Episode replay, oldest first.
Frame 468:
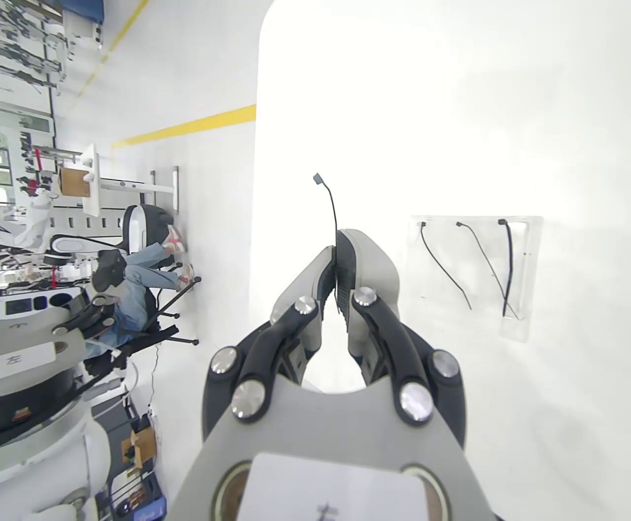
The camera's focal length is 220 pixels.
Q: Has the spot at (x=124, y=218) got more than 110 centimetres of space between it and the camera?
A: Yes.
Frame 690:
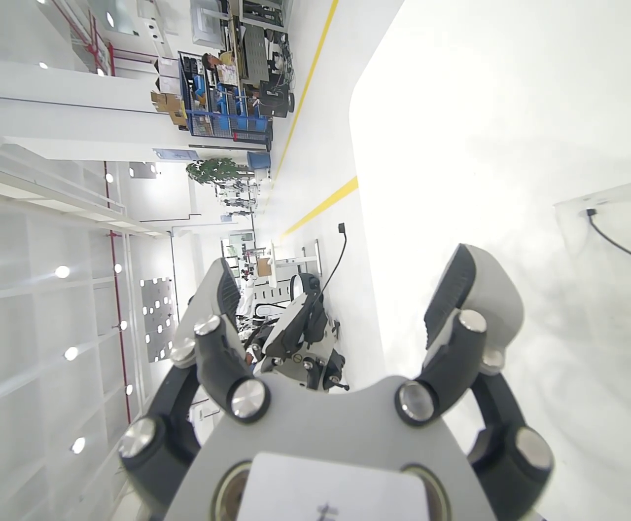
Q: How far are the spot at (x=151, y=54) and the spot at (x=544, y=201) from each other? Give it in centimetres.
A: 759 centimetres.
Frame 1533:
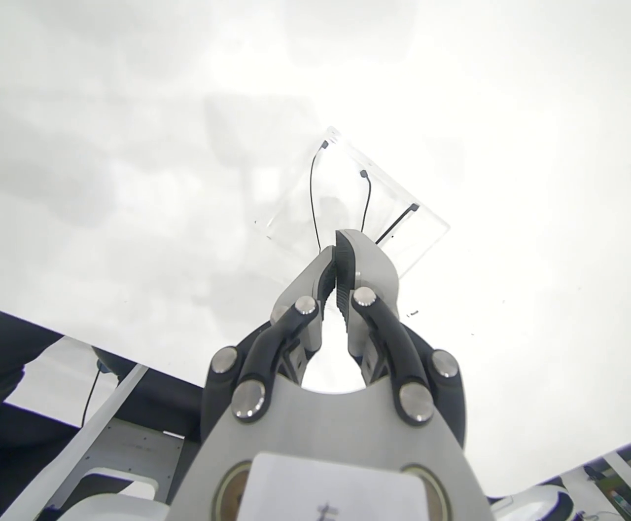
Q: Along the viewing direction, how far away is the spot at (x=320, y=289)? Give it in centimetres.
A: 10 centimetres.
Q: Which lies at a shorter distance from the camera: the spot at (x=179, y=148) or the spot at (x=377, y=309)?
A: The spot at (x=377, y=309).
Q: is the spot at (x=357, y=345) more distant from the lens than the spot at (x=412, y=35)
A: No.
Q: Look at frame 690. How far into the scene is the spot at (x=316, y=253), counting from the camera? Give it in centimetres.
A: 289 centimetres.
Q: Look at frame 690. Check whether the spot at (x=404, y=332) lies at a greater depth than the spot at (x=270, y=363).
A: Yes.
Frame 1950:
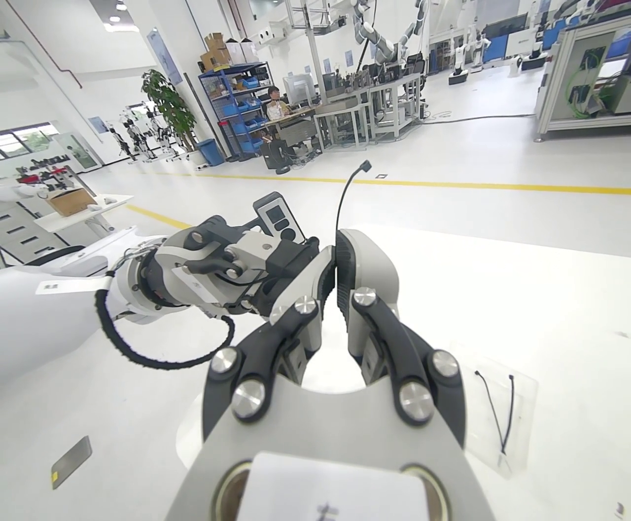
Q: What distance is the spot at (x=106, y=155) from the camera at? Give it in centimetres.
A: 510 centimetres.
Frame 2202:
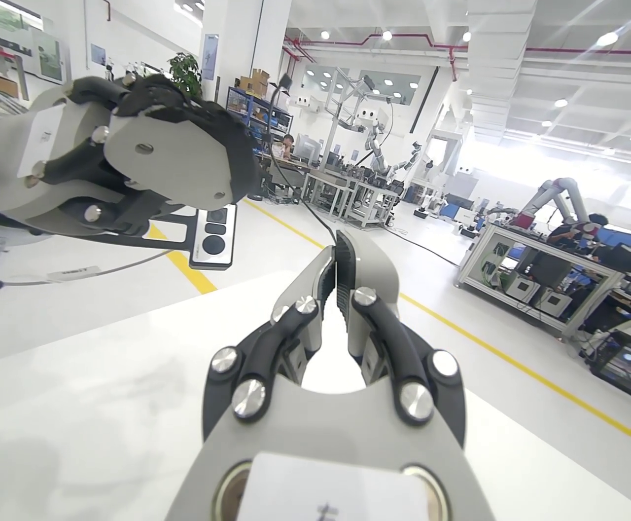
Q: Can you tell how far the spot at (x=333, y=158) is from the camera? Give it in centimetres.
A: 463 centimetres.
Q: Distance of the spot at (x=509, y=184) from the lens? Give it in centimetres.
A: 550 centimetres.
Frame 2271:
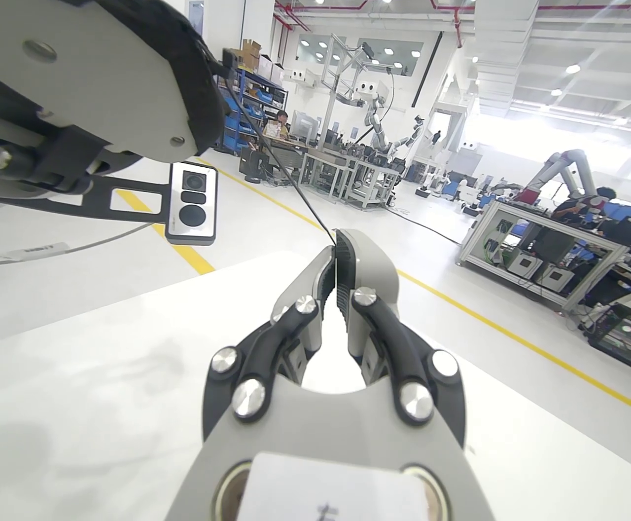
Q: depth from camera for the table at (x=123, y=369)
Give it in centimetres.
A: 27 centimetres.
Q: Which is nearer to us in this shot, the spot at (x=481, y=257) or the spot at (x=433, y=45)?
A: The spot at (x=481, y=257).
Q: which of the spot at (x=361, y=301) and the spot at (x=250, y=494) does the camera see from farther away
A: The spot at (x=361, y=301).
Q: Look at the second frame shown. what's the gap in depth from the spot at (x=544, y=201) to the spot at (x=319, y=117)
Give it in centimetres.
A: 221 centimetres.
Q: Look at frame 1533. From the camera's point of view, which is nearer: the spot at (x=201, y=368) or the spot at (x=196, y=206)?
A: The spot at (x=196, y=206).
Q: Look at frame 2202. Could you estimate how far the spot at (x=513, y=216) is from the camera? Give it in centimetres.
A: 298 centimetres.
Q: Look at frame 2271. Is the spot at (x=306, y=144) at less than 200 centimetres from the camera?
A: No.
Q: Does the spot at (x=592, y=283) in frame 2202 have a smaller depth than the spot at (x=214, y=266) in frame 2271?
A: No.
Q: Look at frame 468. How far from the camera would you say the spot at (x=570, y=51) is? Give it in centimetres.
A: 16 centimetres.
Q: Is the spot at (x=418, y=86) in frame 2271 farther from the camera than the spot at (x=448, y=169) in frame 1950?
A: Yes.
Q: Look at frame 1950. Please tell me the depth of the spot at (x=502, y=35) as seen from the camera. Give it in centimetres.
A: 456 centimetres.
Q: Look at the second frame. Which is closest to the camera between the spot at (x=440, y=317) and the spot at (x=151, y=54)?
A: The spot at (x=440, y=317).
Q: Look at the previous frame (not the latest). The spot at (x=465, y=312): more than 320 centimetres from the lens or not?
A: No.
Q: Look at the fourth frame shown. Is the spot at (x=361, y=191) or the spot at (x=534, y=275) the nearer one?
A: The spot at (x=534, y=275).
